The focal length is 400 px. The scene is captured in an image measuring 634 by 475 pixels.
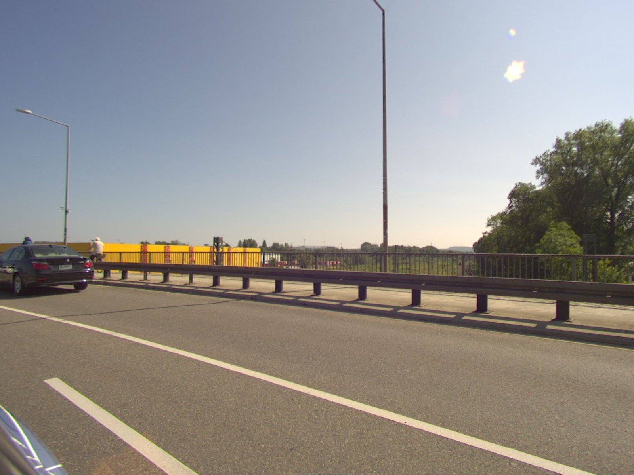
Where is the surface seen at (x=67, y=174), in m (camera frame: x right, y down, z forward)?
(-14.96, -3.66, 24.47)

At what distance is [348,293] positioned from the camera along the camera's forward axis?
33.3ft

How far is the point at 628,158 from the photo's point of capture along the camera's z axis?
7454cm

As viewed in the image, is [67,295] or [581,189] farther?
[581,189]

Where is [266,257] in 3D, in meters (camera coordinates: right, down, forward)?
(-1.82, 0.72, 14.67)

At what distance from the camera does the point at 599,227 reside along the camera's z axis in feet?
238

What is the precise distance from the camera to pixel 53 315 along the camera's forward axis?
853 centimetres

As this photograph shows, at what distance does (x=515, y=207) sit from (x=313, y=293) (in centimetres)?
7857

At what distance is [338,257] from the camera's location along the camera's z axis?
12.7 meters

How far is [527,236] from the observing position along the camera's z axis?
75877 mm

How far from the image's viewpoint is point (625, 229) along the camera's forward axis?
75980 millimetres

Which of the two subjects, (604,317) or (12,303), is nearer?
(604,317)

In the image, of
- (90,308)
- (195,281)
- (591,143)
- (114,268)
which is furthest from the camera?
(591,143)

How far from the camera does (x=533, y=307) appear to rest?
752cm

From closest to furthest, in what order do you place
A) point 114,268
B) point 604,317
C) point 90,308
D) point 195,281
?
point 604,317, point 90,308, point 114,268, point 195,281

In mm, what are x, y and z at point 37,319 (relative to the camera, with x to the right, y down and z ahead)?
(-5531, 1582, 8113)

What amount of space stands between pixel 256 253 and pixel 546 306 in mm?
10040

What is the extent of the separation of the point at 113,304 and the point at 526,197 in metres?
78.8

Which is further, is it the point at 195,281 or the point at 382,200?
the point at 195,281

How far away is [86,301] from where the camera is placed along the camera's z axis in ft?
34.8

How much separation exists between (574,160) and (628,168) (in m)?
9.82

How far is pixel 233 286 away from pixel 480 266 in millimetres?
7445

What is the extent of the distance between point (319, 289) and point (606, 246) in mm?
84278
